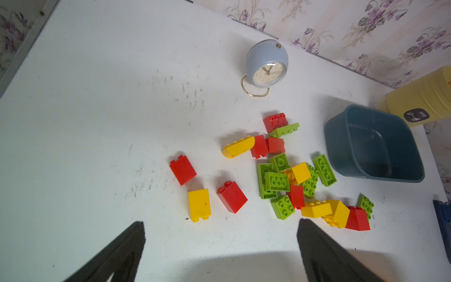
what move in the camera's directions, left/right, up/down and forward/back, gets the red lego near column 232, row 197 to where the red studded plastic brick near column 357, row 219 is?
right 10.5 inches, then down 2.6 inches, then forward 2.5 inches
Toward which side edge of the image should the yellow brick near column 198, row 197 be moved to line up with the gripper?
right
